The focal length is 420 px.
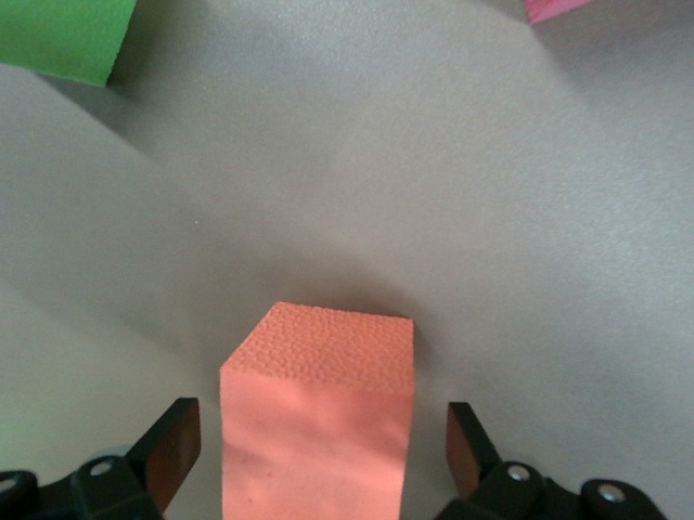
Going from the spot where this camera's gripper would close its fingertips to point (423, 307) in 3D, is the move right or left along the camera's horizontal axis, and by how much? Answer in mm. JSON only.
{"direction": "right", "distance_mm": 41}

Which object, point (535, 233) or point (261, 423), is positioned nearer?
point (261, 423)

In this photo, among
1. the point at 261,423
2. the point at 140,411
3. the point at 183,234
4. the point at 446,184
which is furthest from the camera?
the point at 140,411

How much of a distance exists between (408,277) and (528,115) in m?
0.075

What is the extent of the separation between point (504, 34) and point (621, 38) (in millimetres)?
38

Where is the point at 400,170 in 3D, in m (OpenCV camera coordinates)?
(0.019, -0.036, 0.162)

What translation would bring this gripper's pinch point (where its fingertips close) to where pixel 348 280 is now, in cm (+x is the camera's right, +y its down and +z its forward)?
(1.0, -5.6, 1.2)

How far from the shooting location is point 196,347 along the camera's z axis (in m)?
0.195

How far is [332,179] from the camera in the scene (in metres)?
0.166

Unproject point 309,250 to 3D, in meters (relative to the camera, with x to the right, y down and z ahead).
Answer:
(-0.017, -0.006, 0.175)

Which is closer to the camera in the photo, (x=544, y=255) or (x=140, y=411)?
(x=544, y=255)

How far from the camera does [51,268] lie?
0.195 meters

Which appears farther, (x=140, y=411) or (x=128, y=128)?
(x=140, y=411)

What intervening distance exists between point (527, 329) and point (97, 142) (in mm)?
195

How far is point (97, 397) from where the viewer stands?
0.211 metres

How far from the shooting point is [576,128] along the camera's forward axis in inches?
5.88

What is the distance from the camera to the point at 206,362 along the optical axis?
0.644 feet

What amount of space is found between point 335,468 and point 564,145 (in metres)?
0.137

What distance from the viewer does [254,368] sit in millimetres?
132

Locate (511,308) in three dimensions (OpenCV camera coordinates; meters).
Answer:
(0.065, 0.018, 0.170)

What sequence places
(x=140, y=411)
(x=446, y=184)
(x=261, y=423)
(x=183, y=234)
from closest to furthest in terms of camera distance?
(x=261, y=423) < (x=446, y=184) < (x=183, y=234) < (x=140, y=411)

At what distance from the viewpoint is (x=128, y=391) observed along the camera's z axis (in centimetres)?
20.7

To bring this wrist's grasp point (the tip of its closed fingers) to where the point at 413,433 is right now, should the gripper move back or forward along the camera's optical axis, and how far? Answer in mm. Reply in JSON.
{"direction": "forward", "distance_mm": 27}

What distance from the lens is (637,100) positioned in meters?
0.144

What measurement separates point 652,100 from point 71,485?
0.681ft

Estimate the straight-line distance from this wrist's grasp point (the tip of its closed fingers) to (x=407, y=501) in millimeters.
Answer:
74

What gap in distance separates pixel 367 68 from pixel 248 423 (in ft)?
0.426
